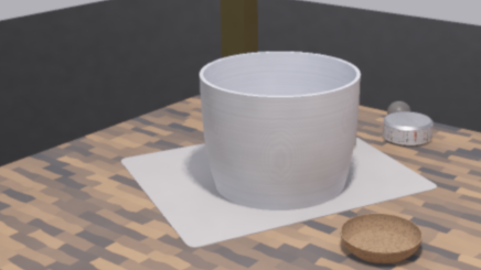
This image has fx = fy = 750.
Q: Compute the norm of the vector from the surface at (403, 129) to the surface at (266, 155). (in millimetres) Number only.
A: 340
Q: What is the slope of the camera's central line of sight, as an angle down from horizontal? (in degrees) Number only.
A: 21
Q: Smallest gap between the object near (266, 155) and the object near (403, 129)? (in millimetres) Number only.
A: 136
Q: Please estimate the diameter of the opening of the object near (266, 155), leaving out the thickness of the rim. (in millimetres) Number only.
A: 219
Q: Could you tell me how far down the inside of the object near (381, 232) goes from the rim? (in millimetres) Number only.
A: 19
